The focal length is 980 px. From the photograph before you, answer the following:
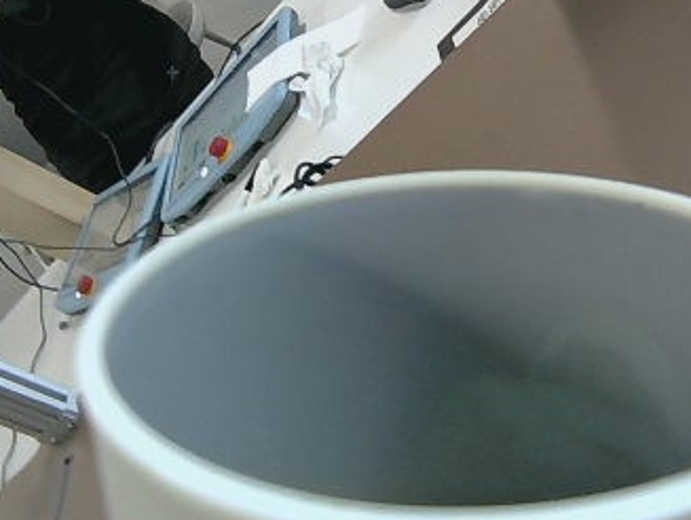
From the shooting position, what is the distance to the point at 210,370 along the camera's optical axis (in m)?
0.128

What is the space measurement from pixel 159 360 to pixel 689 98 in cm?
45.8

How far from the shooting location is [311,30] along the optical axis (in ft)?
4.371

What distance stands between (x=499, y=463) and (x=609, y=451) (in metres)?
0.017

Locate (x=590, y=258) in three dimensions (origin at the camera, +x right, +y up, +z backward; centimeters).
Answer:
(3.4, 0.0, -13.6)

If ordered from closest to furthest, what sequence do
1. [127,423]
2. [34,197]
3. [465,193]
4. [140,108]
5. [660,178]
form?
[127,423]
[465,193]
[660,178]
[34,197]
[140,108]

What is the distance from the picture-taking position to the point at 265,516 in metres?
0.081

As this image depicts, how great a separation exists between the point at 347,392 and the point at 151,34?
1.888m

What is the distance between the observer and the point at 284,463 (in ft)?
0.459

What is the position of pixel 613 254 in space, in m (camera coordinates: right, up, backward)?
(0.037, 0.001, -0.134)

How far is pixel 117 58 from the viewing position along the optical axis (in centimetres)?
189.2

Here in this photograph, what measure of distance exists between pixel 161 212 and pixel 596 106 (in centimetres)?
94.9

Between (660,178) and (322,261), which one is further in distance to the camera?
(660,178)

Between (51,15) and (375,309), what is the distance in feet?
6.229

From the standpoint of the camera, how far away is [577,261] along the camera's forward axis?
13.7 cm

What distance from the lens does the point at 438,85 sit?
754mm

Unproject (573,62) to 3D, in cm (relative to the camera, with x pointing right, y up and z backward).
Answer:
(14.7, 12.7, -61.9)

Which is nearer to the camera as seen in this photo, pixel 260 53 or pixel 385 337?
pixel 385 337

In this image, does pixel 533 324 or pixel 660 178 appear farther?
pixel 660 178

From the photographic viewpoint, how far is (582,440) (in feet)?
0.490

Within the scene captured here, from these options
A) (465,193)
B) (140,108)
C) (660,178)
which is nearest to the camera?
(465,193)

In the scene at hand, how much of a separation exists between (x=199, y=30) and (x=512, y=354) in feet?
6.714

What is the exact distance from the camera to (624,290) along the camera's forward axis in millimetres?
135
